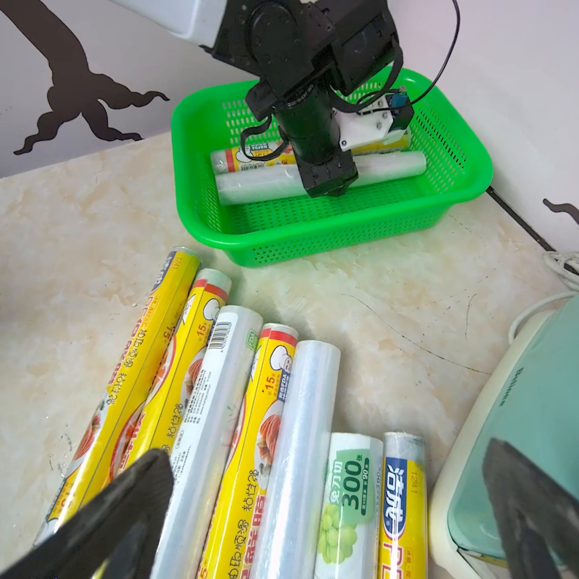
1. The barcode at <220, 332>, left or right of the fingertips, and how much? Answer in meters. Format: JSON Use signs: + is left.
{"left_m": 0.109}
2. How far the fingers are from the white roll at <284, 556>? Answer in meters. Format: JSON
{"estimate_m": 0.210}
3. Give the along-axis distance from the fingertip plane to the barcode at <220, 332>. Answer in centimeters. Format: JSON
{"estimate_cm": 20.7}
